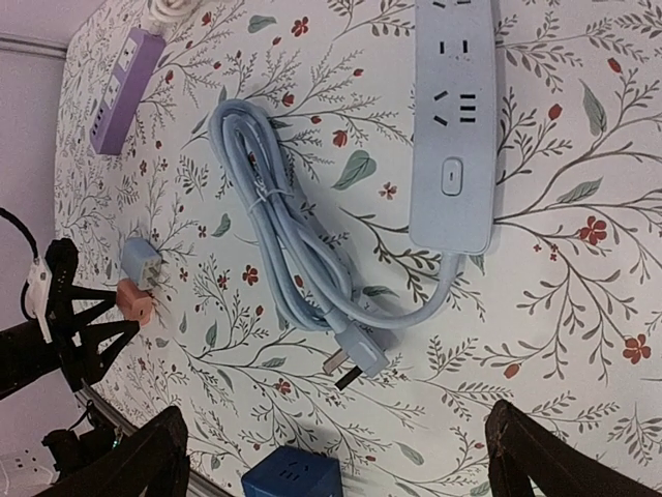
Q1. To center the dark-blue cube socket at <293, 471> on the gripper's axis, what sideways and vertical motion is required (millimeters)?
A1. To center the dark-blue cube socket at <293, 471> on the tool axis, the gripper moves 32 mm to the left and 177 mm down.

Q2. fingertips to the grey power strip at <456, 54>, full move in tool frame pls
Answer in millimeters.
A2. The hand-frame displacement from the fingertips to the grey power strip at <456, 54> is 64 mm to the right, 112 mm up and 122 mm forward.

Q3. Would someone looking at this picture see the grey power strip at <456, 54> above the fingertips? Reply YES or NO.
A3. YES.

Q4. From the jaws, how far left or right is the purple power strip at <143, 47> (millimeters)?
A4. With respect to the gripper tips, the lateral displacement of the purple power strip at <143, 47> is 204 mm to the left.

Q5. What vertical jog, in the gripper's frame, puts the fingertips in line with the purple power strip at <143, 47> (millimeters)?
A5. The up/down move of the end effector in its own frame that lines it up with the purple power strip at <143, 47> is 156 mm up.

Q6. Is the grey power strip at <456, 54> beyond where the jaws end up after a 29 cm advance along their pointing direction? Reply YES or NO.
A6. NO

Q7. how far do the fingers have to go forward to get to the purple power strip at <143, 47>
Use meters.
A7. The forward offset of the purple power strip at <143, 47> from the gripper's fingertips along the gripper's axis is 0.303 m.

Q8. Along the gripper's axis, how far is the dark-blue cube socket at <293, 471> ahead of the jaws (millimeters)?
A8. The fingertips would draw even with the dark-blue cube socket at <293, 471> after a forward move of 82 mm.

